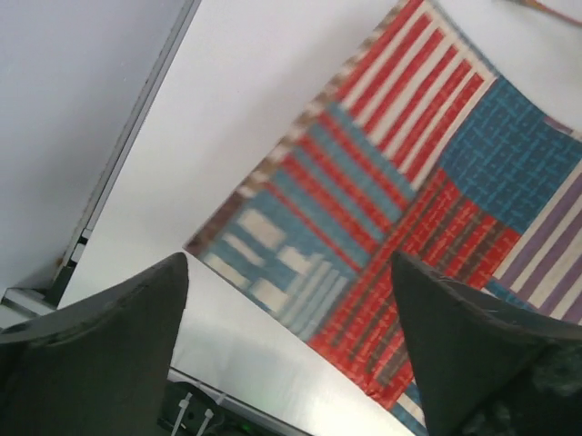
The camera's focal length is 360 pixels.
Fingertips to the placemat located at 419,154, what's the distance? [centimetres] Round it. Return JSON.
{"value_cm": 23}

